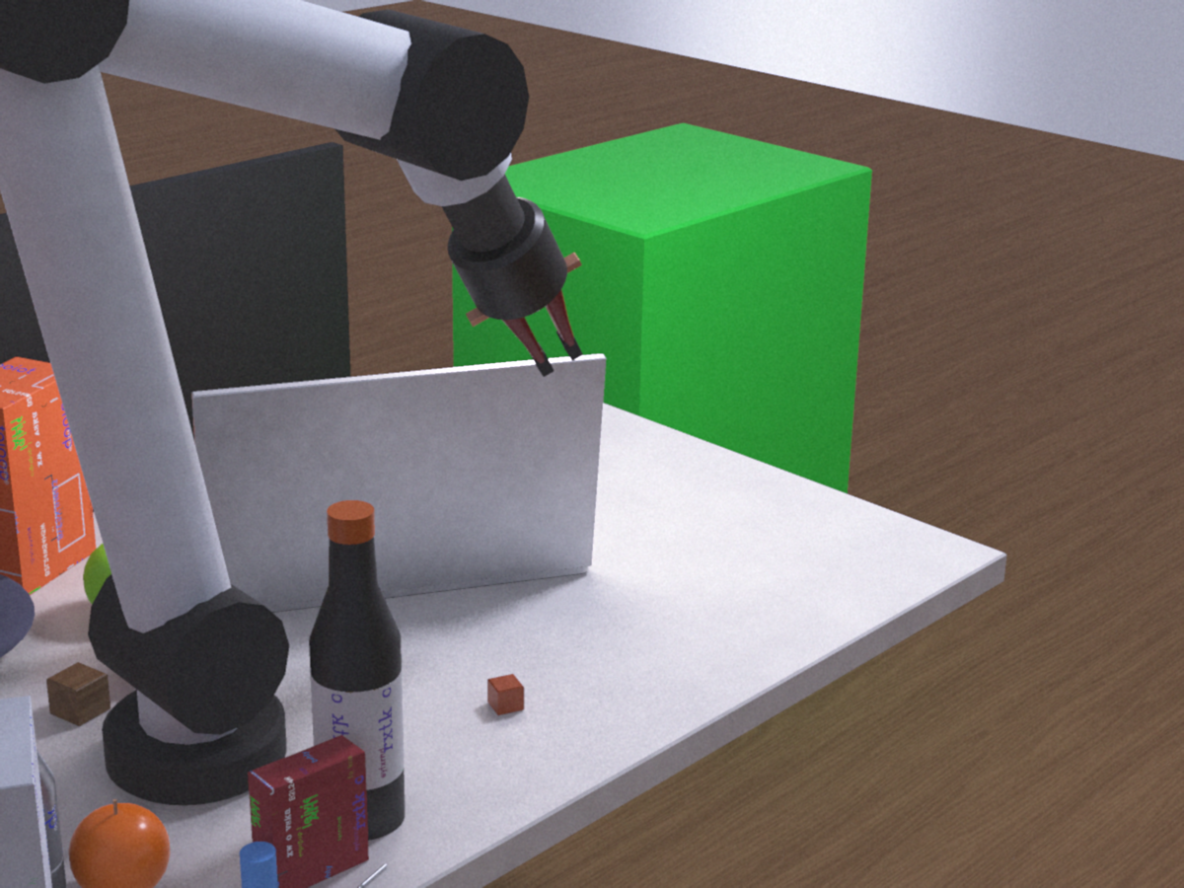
<question>Give the depth of the box at column 312, row 811 relative to the camera. Measure in feet. No need to be exact. Just the number.</question>
<answer>4</answer>
<question>Give the depth of the cube at column 505, row 694 relative to the camera. Measure in feet. No need to be exact. Just the number.</question>
<answer>5</answer>
<question>Give the depth of the bottle at column 360, row 664 relative to the camera. Measure in feet. No need to be exact. Just the number.</question>
<answer>4</answer>
